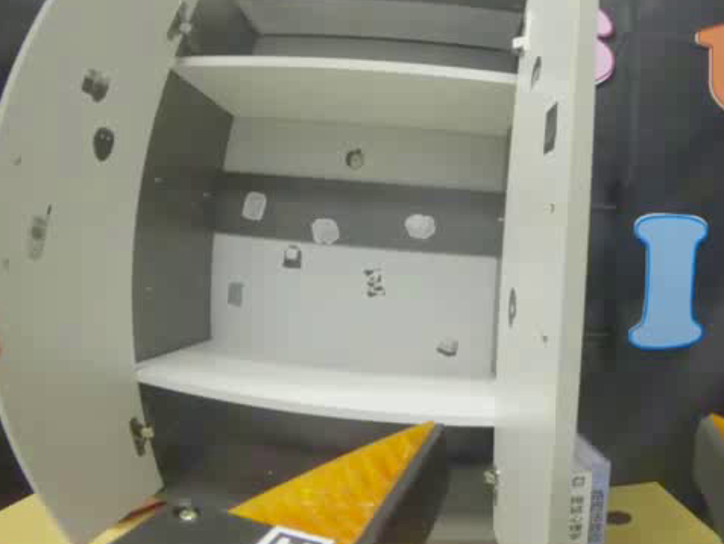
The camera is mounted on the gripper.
Question: Is the camera more than 0.4 meters away from the point at (715, 50)? True or false?
Answer: true

Question: Compare the depth of the point at (377, 72) and the cabinet @ (354, 107); which is closer to the camera?
Answer: the point at (377, 72)

Question: I want to know how far the point at (600, 532) is from the camera.
Answer: about 0.527 meters

Question: Estimate depth: the point at (670, 490).
Answer: about 0.852 meters

Question: how far between the point at (670, 490) and the cabinet @ (354, 107)
Answer: about 1.115 meters

Question: Depth of the point at (497, 85) from the viewer?
Answer: about 0.568 meters

Question: Work out how far the point at (627, 301) is from the camera's viewpoint.
Answer: about 0.846 meters

Question: camera to the point at (715, 88) distance pls
Answer: about 0.774 meters

